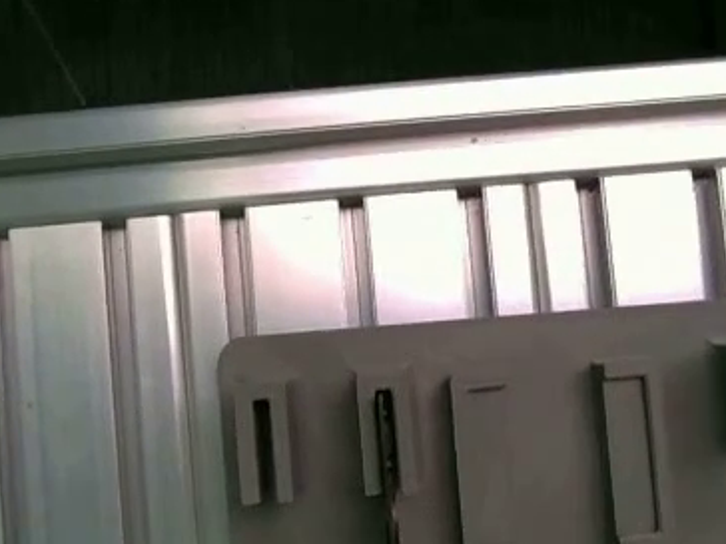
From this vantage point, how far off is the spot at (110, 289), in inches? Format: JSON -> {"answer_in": 10.3}
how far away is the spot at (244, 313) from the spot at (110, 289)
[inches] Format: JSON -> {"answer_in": 1.8}
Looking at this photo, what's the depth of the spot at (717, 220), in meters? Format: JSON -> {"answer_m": 0.267}
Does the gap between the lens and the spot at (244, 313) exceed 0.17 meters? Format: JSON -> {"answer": true}
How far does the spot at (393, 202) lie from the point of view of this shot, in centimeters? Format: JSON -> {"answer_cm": 26.5}
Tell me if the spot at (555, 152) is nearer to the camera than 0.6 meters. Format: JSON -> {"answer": true}
